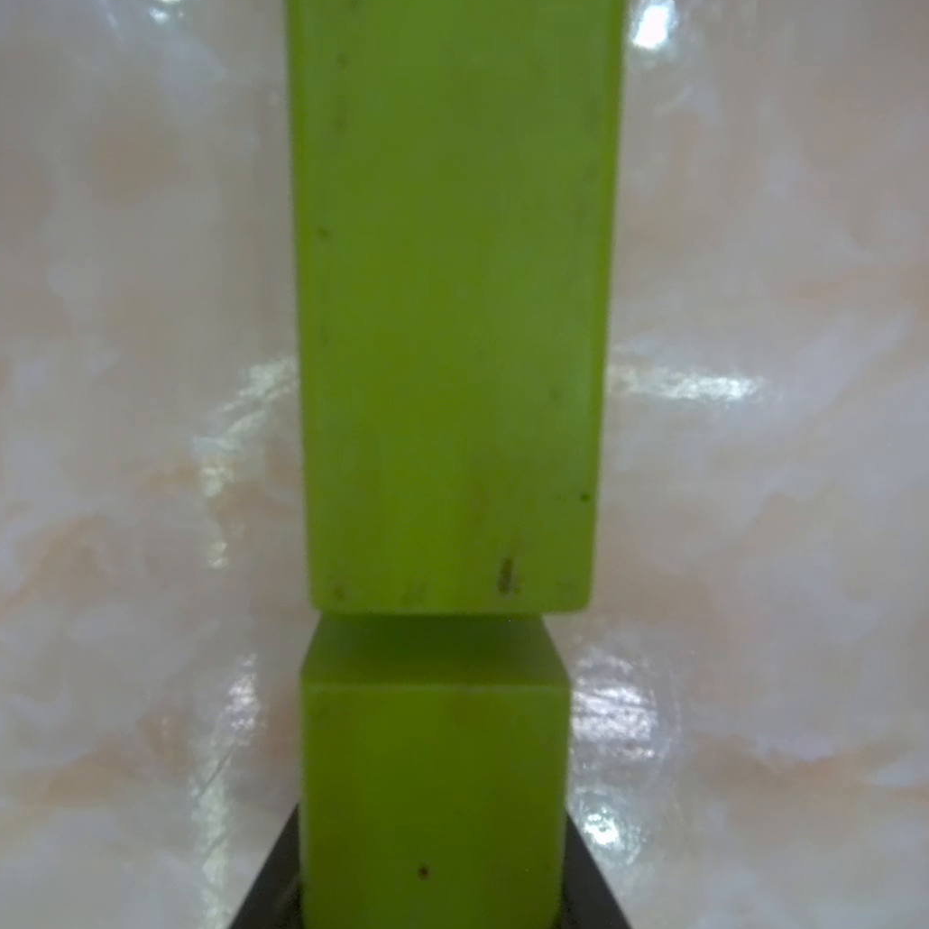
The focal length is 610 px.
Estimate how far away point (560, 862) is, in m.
0.070
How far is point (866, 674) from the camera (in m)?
0.096
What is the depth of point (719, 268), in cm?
8.3
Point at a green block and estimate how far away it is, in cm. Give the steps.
Location: (435, 700)
Edges: (300, 823), (563, 826)
Size in the image = √((563 − 300)² + (826 − 823)²) = 263 px
True size ≈ 3.0 cm
Depth = focal length × true size ÷ size in the image = 610 × 3.0 ÷ 263 = 7.0 cm
